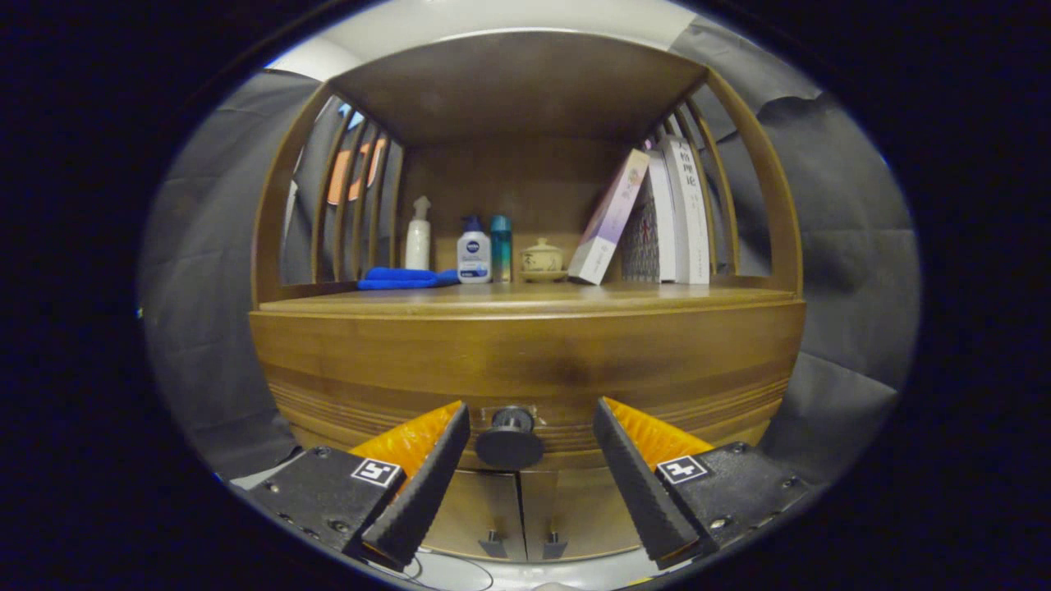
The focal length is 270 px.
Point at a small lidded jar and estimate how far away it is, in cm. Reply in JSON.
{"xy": [543, 258], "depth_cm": 43.7}
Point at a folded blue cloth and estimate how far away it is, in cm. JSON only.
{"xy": [402, 278], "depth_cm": 37.4}
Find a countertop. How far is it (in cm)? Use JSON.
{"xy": [525, 300], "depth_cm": 17.1}
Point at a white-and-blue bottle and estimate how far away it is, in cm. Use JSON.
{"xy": [475, 254], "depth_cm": 47.4}
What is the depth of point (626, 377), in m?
0.15
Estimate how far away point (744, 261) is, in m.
0.64
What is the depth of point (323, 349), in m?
0.15
